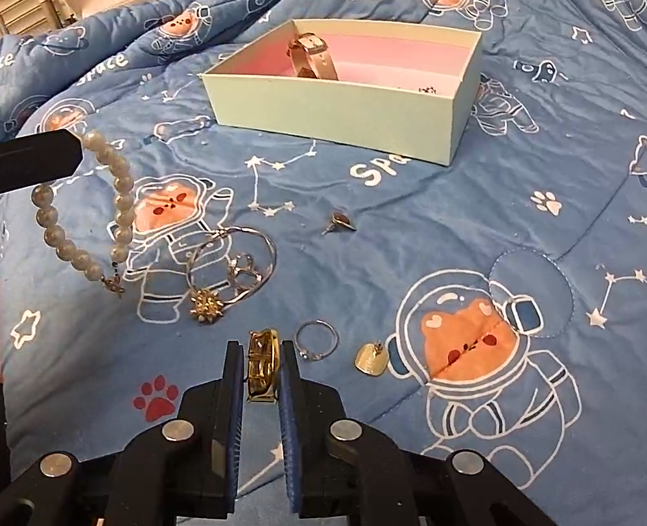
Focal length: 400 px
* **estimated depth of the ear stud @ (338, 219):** 224mm
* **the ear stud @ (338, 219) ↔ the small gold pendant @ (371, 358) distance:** 85mm
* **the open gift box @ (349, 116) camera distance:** 257mm
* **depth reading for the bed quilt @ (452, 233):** 214mm
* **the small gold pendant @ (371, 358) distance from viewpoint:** 173mm
